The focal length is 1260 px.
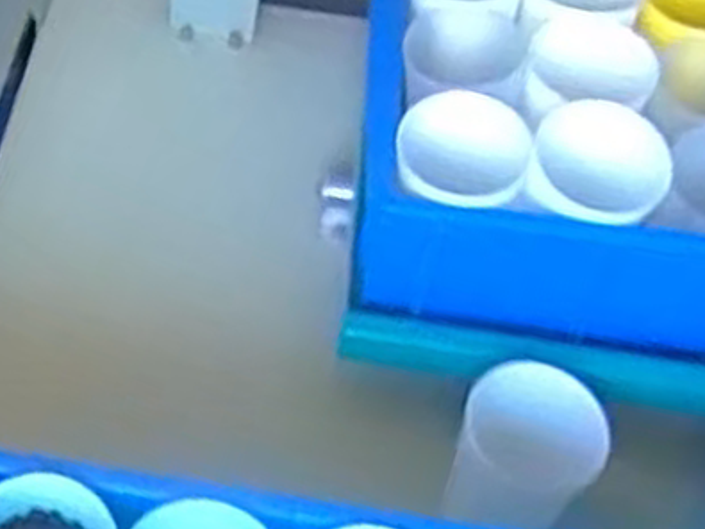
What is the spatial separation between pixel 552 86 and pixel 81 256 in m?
0.500

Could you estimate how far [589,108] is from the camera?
648 millimetres

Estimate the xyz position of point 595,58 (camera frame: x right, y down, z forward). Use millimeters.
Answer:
(127, -110, 685)

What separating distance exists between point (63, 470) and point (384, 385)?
19.55 inches

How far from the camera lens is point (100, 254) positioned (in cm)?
103.8

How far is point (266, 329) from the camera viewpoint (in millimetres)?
1020

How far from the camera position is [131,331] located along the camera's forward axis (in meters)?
1.038

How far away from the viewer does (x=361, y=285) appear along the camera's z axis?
66.2 centimetres

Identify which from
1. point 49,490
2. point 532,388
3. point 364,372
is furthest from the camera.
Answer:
point 364,372

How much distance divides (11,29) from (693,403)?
0.529 meters

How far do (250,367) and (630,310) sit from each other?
0.426 m

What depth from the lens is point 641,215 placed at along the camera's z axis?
621 mm

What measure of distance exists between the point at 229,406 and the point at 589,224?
46.6 cm

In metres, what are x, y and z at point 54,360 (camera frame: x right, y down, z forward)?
(-0.249, 0.081, 1.049)

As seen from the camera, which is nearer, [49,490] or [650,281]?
[49,490]

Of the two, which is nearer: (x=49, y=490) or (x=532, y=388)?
(x=49, y=490)

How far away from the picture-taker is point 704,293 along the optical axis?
0.648 metres

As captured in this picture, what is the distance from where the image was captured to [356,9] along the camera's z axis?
0.870 metres

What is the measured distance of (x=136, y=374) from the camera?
40.77 inches

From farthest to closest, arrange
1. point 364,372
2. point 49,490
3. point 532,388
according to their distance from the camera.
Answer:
1. point 364,372
2. point 532,388
3. point 49,490

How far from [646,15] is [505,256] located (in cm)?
17.8

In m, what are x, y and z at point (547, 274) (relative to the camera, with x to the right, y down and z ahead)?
(0.094, 0.004, 0.643)
